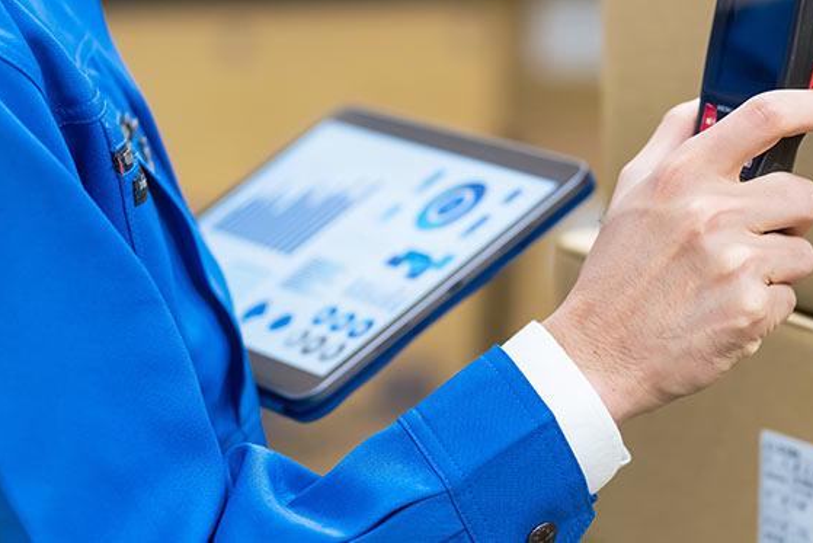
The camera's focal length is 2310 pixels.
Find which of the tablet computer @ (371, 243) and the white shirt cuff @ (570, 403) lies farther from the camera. The tablet computer.
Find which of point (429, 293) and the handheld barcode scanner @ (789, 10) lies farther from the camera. Point (429, 293).
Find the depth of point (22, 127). About 0.957 m.
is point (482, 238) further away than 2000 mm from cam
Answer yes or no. No.
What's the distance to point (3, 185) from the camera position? About 0.953 m.
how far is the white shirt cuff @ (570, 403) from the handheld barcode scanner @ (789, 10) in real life About 0.199 m.
